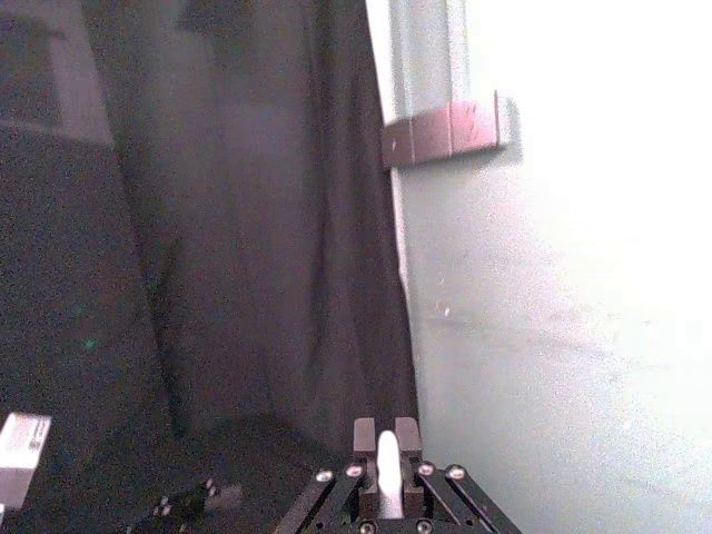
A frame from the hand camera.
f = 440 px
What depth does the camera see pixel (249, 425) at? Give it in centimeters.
The camera is 86.0 cm from pixel (249, 425).

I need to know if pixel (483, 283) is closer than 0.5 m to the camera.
No

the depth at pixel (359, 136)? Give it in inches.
Depth: 35.4 in.

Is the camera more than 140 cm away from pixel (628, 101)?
No

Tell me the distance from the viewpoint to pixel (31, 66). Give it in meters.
Somewhere near 0.663 m.

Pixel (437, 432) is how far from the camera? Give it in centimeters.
I'd estimate 95.0 cm.

